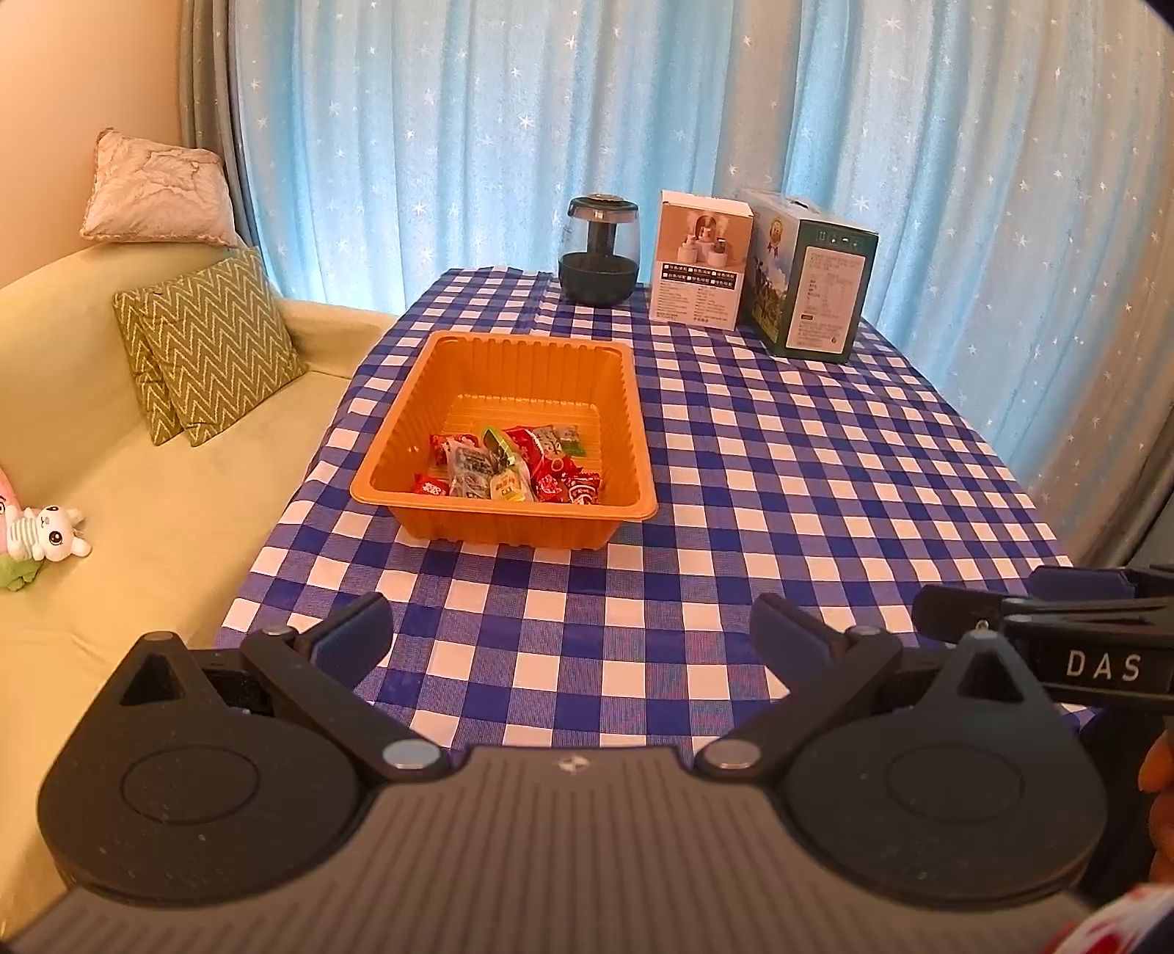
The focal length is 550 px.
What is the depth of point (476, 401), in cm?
58.5
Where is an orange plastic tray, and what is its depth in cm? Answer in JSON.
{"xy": [470, 382], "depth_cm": 58.6}
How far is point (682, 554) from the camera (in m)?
0.429
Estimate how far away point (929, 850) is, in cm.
3.6
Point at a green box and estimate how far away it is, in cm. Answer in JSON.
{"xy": [808, 263], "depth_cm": 64.6}
